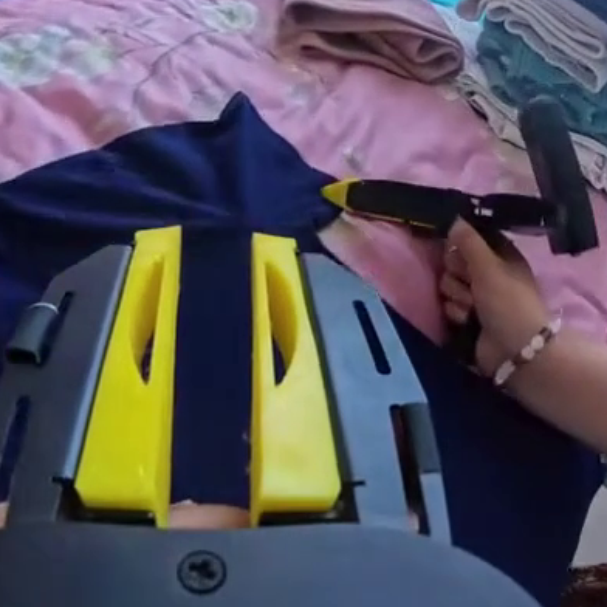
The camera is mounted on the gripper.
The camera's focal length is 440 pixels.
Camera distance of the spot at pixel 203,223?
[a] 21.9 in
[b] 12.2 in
b
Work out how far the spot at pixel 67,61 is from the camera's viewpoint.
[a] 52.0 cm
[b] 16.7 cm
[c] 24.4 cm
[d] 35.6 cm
d
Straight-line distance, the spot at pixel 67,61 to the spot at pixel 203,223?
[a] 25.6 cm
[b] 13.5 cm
a
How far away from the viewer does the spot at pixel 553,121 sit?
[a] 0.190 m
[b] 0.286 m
b
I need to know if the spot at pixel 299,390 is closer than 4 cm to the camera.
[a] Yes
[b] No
b
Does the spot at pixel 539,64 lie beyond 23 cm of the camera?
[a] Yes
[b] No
a
